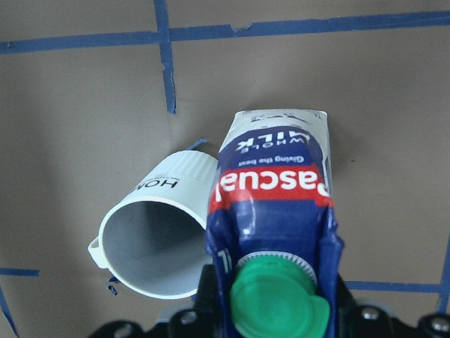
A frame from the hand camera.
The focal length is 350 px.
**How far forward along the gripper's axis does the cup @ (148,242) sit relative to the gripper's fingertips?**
0.12 m forward.

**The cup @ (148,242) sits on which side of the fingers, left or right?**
Left for the cup @ (148,242).

